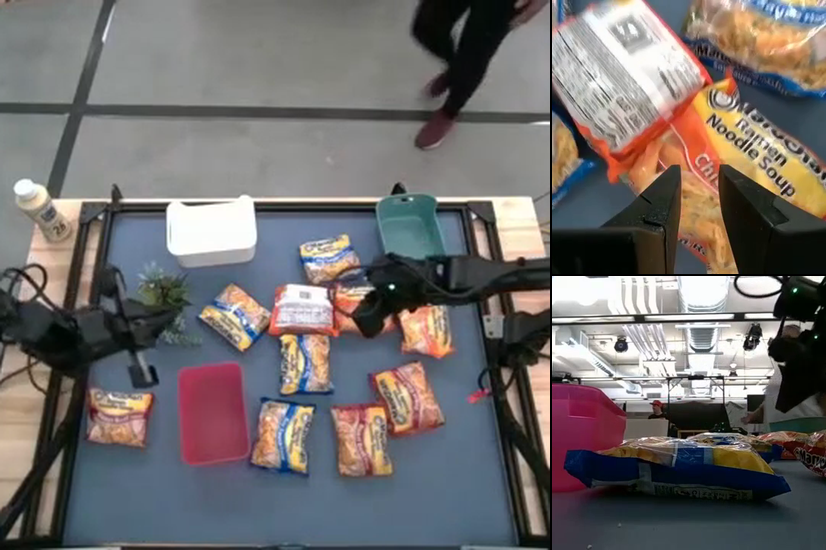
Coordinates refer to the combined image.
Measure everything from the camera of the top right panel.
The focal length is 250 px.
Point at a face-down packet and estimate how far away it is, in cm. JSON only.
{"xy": [622, 83], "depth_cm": 18.5}
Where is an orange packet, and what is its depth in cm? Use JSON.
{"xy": [759, 164], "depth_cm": 15.5}
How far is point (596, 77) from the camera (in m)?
0.186
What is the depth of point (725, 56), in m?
0.198
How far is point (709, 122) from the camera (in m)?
0.170
